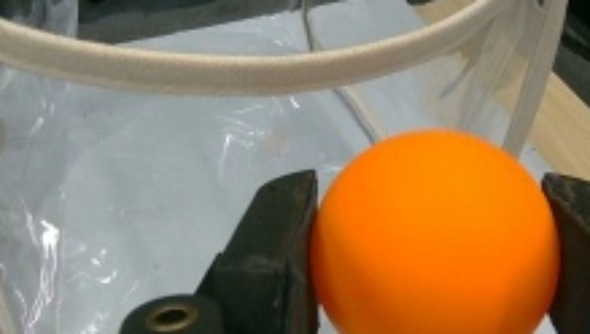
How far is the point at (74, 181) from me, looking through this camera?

~37.2 centimeters

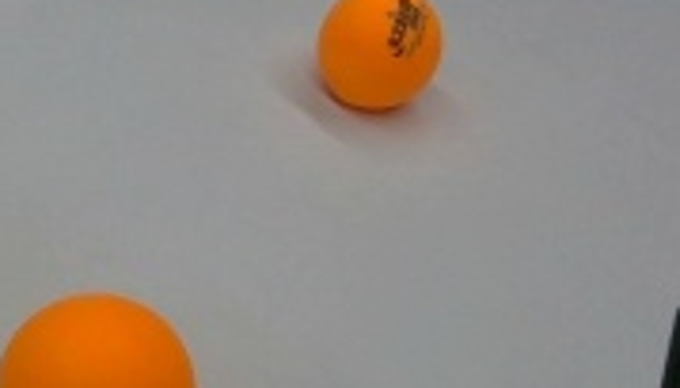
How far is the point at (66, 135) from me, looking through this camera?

~23.8 centimeters

